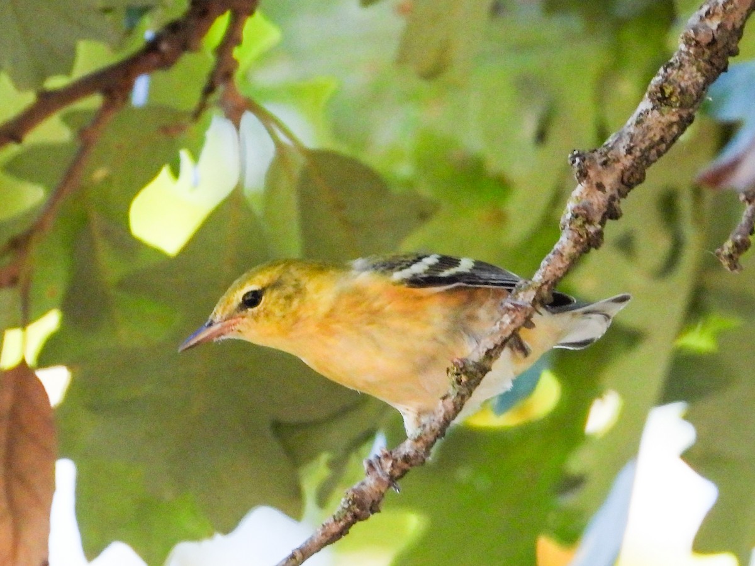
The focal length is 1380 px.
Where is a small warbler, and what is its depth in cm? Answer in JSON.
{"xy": [396, 323], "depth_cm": 36.5}
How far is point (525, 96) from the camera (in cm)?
40.7
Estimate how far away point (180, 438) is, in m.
0.383
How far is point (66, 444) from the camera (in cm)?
38.6
